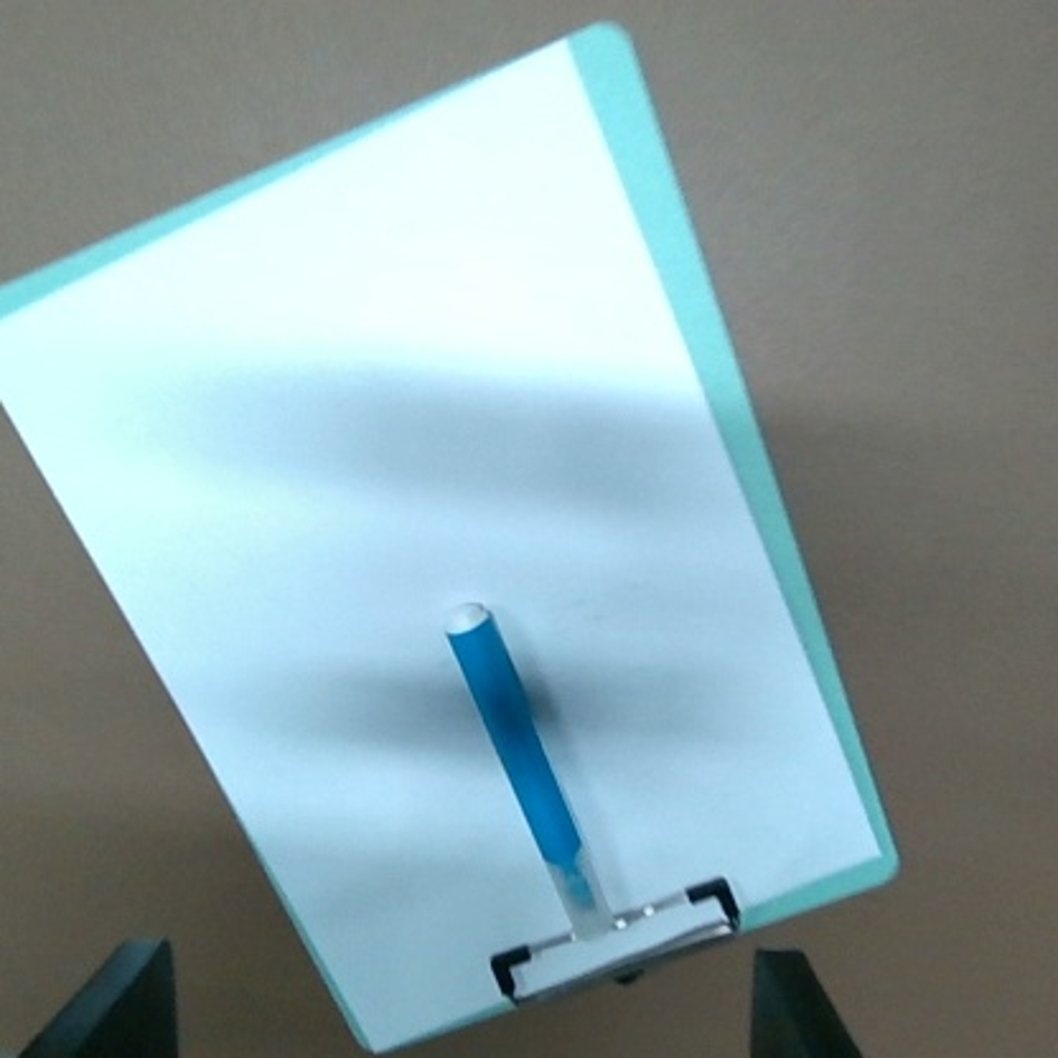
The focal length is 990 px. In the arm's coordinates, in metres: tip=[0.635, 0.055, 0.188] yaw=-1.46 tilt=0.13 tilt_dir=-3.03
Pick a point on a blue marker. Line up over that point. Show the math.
Blue marker: at (471, 634)
Going straight down, the gripper lands at: (500, 661)
Gap right in the picture ≈ -0.009 m
Gap up in the picture ≈ 0.010 m
Picture right, in the arm's axes = (cos(yaw), sin(yaw)) = (cos(-1.46), sin(-1.46)) = (0.111, -0.994)
Picture up, in the arm's axes = (-sin(yaw), cos(yaw)) = (0.994, 0.111)
Move = gap right · picture right + gap up · picture up = -0.009 · (0.111, -0.994) + 0.010 · (0.994, 0.111) = (0.009, 0.010) m
New position = tip + move = (0.635, 0.055) + (0.009, 0.010) = (0.644, 0.065) m
Distance to move = √(0.009² + 0.010²) = 0.013 m
Already lined up (within 0.02 m)? 0.013 < 0.02, so yes
